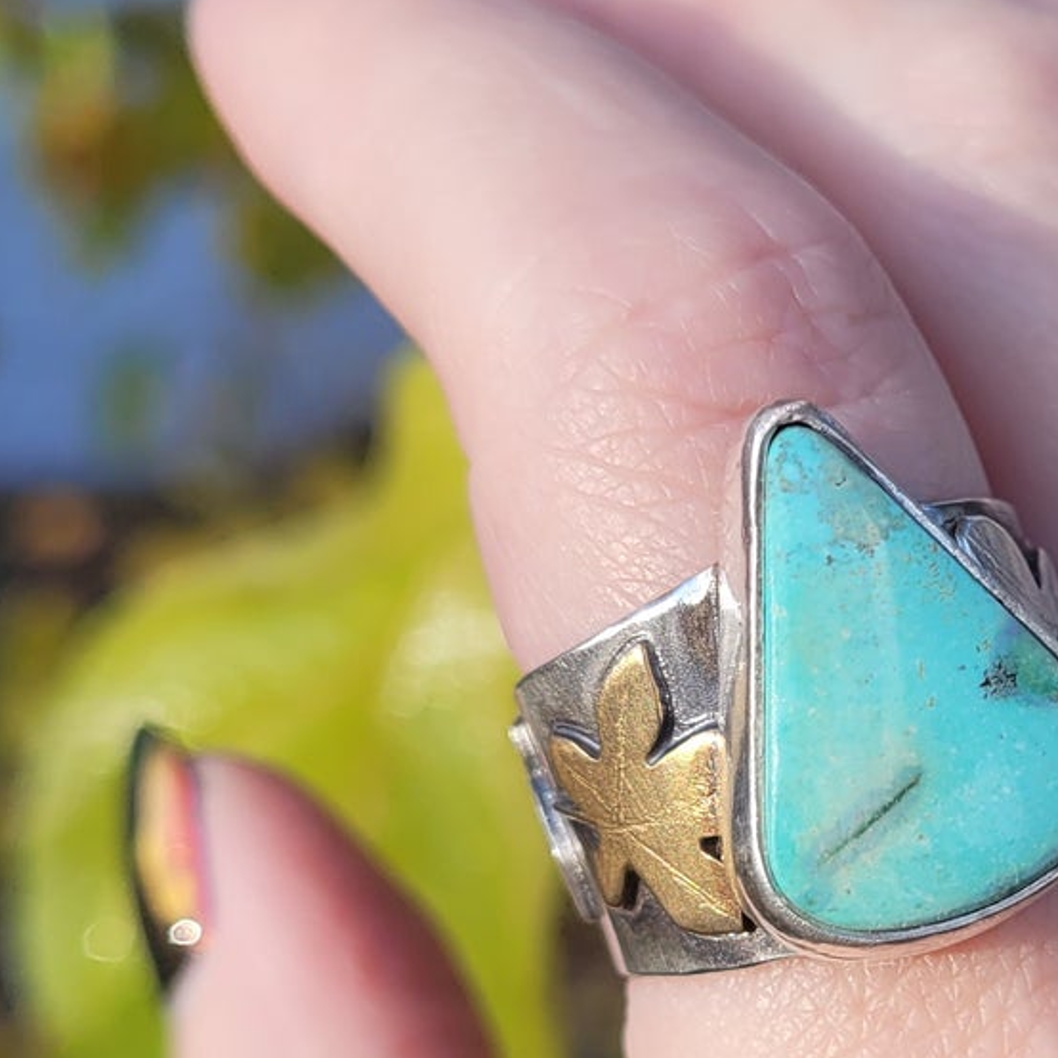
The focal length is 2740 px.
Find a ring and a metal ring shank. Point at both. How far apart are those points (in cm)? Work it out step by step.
Ring: pixel (822, 728), depth ~ 10.4 cm
Metal ring shank: pixel (707, 709), depth ~ 10.5 cm
Difference across the image ~ 0.4 cm
Depth difference = 10.5 - 10.4 = 0.1 cm
Distance = sqrt(difference across the image**2 + depth difference**2) = sqrt(0.4**2 + 0.1**2) = 0.4 cm
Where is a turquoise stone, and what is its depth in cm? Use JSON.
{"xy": [904, 713], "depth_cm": 10.5}
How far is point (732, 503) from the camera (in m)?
0.106
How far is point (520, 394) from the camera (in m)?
0.110
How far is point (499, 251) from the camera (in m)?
0.112
